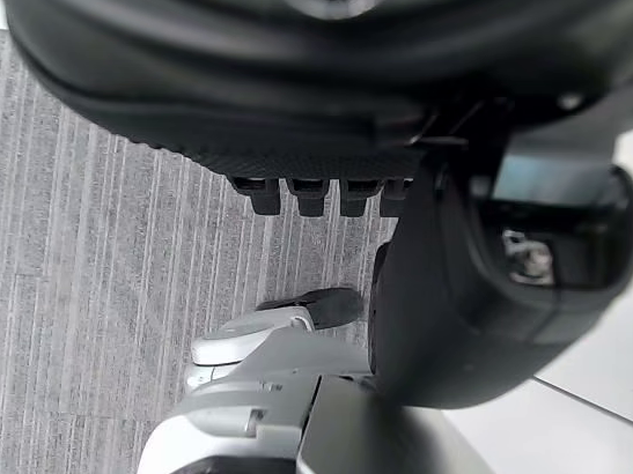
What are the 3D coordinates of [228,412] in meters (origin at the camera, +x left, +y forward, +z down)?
(0.022, 0.084, 0.044)

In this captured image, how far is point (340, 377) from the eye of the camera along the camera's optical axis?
8.9cm

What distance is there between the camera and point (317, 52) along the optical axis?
0.04m

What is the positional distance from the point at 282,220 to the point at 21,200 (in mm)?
442

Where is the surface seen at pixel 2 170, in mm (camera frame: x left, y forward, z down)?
(530, 611, -111)

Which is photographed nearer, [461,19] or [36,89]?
[461,19]

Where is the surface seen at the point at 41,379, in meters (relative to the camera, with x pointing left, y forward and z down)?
(0.472, 0.592, 0.246)

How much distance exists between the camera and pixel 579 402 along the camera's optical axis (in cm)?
23.8

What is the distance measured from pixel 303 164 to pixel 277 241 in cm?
54.8

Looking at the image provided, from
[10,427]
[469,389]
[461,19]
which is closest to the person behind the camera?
[461,19]

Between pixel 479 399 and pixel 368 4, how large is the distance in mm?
68

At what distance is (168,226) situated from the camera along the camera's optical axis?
615 millimetres

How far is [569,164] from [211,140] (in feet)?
0.17

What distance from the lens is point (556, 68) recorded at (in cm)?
4.2

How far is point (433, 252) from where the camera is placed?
0.05 m

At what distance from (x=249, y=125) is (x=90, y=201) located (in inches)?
26.58

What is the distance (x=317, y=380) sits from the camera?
0.285 feet

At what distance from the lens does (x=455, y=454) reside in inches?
3.07

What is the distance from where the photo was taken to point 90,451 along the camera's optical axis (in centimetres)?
58.9

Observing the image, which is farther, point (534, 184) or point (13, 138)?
point (13, 138)

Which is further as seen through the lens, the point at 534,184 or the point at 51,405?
the point at 51,405

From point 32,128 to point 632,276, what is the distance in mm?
799

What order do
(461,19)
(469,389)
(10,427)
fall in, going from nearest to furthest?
1. (461,19)
2. (469,389)
3. (10,427)
